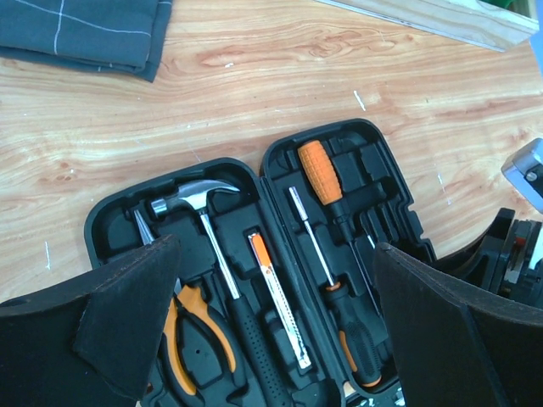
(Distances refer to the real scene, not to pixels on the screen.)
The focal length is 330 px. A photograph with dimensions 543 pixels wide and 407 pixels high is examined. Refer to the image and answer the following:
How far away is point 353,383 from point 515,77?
51.5 cm

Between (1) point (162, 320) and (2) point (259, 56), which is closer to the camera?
(1) point (162, 320)

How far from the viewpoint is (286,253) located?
0.289m

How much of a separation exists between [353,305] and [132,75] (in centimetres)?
29.8

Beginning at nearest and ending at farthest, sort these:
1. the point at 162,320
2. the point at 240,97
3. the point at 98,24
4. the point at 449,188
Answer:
the point at 162,320
the point at 98,24
the point at 240,97
the point at 449,188

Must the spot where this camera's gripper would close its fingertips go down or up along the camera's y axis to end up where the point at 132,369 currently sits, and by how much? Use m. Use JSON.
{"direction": "down", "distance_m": 0.033}

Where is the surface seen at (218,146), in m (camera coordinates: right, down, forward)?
(-0.056, -0.058, 0.317)

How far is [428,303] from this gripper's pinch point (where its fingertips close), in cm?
7.1

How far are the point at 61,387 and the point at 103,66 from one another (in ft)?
0.896

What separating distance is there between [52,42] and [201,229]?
0.183 metres

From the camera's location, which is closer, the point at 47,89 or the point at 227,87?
the point at 47,89

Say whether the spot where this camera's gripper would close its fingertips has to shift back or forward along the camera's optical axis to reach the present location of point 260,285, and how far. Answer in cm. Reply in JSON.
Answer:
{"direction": "forward", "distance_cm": 14.3}

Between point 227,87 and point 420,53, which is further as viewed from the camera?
point 420,53

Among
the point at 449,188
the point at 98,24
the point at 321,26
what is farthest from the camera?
the point at 449,188

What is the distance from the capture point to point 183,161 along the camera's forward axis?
0.302m

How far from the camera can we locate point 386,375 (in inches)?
12.35

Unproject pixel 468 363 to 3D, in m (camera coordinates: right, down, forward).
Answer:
(0.044, 0.036, 0.075)

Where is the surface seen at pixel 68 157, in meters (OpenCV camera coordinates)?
(-0.171, -0.040, 0.269)

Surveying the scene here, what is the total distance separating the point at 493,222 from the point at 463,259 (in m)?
0.041

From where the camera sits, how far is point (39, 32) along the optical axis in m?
0.249

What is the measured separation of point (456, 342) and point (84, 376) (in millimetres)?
90

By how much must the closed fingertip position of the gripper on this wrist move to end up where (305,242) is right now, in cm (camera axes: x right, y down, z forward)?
(2.7, 1.5, 15.6)

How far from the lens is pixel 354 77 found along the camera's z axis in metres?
0.391

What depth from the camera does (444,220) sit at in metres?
0.406

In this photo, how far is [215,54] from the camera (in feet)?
1.084

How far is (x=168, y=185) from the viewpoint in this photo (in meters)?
0.265

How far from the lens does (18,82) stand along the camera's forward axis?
26.4cm
